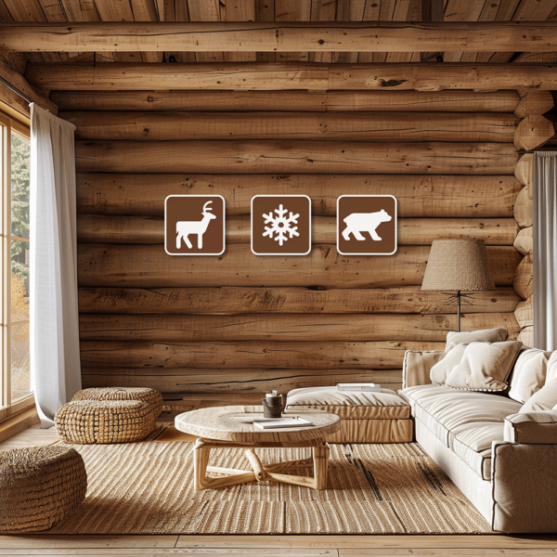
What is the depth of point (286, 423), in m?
3.301
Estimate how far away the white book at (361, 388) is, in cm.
461.3
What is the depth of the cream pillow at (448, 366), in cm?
452.0
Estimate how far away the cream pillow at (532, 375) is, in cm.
385.9
